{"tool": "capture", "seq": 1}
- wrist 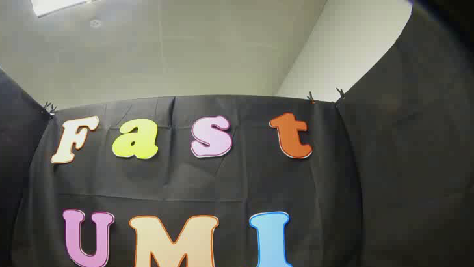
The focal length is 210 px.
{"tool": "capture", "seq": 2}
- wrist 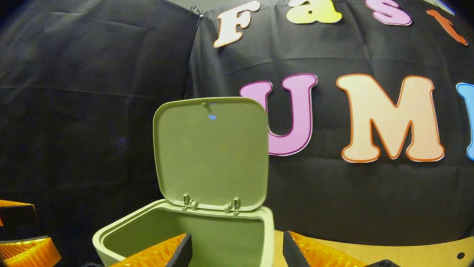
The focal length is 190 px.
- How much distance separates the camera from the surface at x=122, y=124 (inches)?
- That's 24.0 inches.
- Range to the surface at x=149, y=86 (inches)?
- Looks like 28.1 inches.
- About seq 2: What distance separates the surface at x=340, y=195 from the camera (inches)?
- Looks like 18.5 inches.
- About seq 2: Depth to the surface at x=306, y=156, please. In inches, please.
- The surface at x=306, y=156 sits about 21.4 inches away.
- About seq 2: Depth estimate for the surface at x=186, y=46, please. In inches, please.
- It's about 34.4 inches away.
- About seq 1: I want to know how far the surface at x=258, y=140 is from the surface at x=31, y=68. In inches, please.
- I get 120.5 inches.
